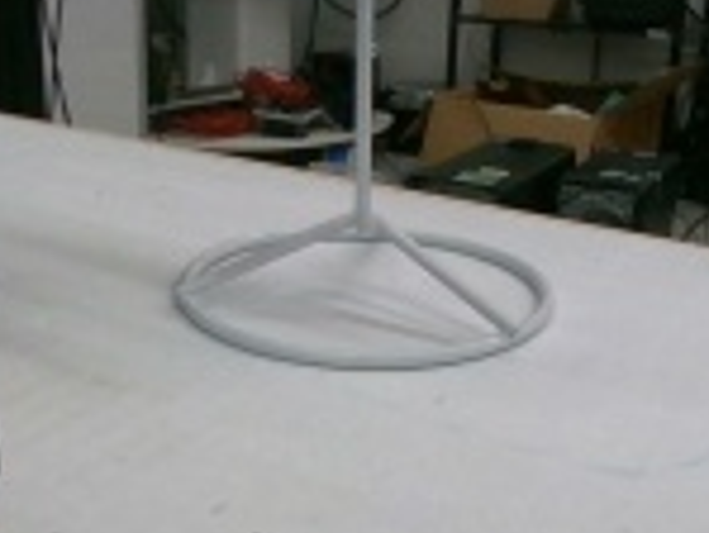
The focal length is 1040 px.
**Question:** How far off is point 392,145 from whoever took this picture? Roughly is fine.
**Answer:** 325 cm.

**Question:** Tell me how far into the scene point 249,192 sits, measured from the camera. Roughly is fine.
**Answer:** 51 cm.

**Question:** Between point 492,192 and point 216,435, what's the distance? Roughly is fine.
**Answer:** 143 cm.

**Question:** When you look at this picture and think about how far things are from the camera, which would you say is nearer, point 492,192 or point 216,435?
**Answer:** Point 216,435.

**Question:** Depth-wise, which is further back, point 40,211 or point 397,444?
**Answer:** Point 40,211.

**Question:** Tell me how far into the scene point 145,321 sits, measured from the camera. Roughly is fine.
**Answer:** 35 cm.

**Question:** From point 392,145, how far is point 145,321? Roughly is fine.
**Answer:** 293 cm.

